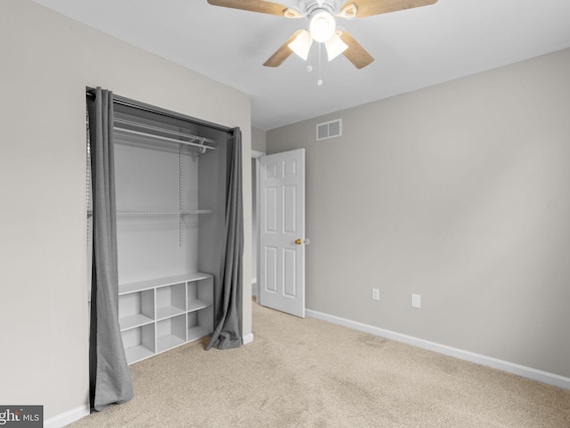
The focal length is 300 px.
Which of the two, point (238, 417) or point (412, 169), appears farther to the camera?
point (412, 169)

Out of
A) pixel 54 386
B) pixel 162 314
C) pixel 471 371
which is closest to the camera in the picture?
pixel 54 386

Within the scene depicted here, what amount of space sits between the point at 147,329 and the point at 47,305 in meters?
1.14

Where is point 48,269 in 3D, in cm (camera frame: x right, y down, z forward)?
(-139, 32, 183)

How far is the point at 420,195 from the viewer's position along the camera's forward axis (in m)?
2.87

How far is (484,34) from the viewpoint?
2.00 meters

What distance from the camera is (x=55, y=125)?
6.10ft

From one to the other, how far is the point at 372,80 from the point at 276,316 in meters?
2.82

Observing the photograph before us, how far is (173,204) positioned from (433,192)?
8.41 feet

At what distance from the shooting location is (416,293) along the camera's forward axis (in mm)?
2903

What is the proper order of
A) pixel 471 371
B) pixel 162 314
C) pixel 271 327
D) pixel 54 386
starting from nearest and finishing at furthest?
pixel 54 386
pixel 471 371
pixel 162 314
pixel 271 327

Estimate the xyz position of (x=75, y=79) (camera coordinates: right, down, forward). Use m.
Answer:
(-1.31, -0.84, 1.94)

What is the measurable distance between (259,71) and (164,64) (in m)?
0.75

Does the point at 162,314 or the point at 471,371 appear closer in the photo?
the point at 471,371

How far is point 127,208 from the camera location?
9.19 feet

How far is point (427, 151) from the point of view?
282 cm

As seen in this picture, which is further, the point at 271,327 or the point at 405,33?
the point at 271,327

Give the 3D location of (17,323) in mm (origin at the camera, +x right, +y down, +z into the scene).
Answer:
(-1473, 602, 1719)

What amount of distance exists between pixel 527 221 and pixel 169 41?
118 inches

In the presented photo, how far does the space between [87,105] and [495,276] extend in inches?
131

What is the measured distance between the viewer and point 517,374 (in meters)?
2.34

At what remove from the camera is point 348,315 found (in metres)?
3.41

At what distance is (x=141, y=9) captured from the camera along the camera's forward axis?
184 cm
